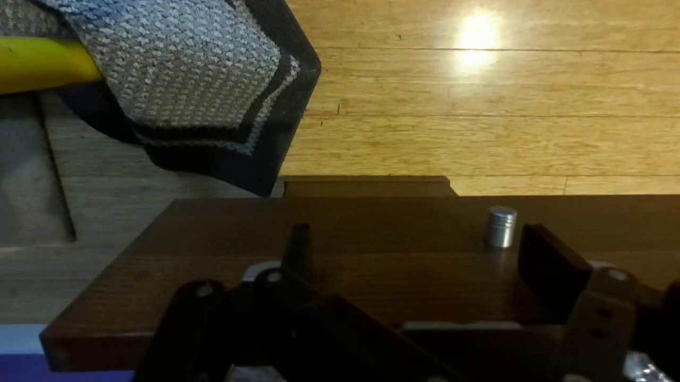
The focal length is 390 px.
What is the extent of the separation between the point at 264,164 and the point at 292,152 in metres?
0.068

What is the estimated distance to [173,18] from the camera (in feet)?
2.103

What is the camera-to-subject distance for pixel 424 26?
0.772 meters

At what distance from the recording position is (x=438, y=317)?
0.138 meters

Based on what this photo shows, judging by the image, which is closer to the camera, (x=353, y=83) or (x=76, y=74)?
(x=76, y=74)

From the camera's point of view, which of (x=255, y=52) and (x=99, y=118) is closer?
(x=255, y=52)

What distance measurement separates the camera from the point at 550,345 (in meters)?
0.088

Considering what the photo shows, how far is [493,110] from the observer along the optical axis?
2.731ft

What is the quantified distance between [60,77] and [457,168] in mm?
742

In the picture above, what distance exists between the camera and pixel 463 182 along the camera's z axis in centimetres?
88.8

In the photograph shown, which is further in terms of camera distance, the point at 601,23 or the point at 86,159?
the point at 86,159

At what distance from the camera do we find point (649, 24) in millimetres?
788

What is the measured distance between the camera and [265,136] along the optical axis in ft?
2.763

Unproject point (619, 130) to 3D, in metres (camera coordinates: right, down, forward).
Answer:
(0.612, -0.139, 0.857)

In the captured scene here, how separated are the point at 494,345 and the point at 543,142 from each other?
0.885 meters

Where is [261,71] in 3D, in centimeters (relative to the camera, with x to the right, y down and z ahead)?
(-15.2, -23.1, 74.1)

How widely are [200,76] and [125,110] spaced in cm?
15.2

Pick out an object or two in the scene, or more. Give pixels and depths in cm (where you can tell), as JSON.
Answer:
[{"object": "small silver knob", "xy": [501, 228]}, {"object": "yellow bar", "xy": [45, 65], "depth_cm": 51.7}, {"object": "grey mat", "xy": [186, 63], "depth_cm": 67.8}, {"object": "wooden floor", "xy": [531, 116], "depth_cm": 84.0}, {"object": "brown ledge", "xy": [366, 188], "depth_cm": 81.6}]
